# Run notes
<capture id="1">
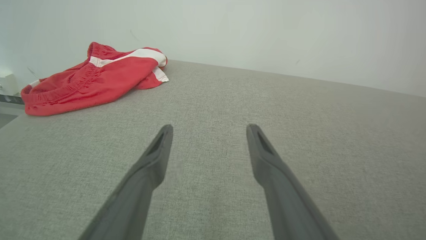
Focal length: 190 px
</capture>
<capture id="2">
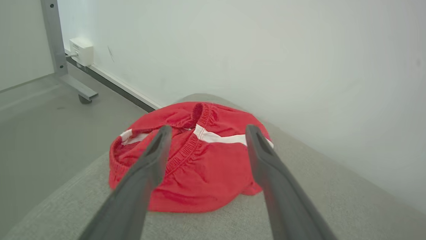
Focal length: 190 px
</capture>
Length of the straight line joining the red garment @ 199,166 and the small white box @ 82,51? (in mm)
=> Somewhere around 771 mm.
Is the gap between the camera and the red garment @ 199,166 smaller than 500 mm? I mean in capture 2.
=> yep
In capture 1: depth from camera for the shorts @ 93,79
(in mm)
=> About 318 mm from the camera.
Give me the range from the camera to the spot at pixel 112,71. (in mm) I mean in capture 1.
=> I'd estimate 328 mm.
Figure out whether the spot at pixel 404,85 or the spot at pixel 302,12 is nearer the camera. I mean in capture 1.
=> That would be the spot at pixel 302,12.
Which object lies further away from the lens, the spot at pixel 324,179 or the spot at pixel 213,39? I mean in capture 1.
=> The more distant is the spot at pixel 213,39.
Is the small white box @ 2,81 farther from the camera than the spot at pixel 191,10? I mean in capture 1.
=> yep
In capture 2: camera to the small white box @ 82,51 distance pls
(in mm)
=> About 721 mm from the camera.
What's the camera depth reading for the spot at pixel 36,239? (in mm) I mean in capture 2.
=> Estimated at 170 mm.
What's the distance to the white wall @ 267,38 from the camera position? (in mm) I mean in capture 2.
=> 497 mm from the camera.
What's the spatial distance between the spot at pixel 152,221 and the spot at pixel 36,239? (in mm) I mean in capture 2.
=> That's roughly 118 mm.
